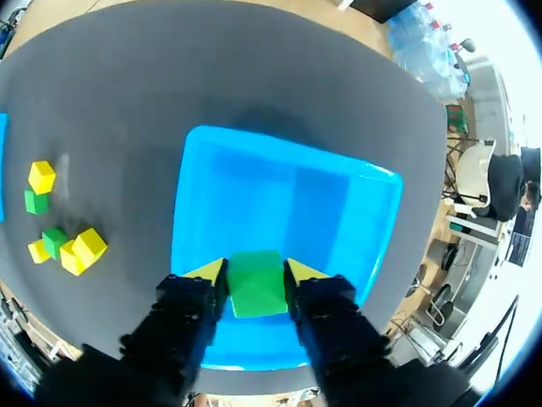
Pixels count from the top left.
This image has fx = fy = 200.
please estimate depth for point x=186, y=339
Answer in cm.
Point x=186, y=339 sits about 5.6 centimeters away.
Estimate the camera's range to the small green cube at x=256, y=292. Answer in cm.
Estimated at 11.1 centimeters.
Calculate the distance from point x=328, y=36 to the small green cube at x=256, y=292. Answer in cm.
My estimate is 27.1 centimeters.
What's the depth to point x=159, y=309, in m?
That's 0.069 meters.
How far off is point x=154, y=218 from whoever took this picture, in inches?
Estimated at 7.0 inches.
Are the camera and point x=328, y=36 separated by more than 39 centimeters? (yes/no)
No.
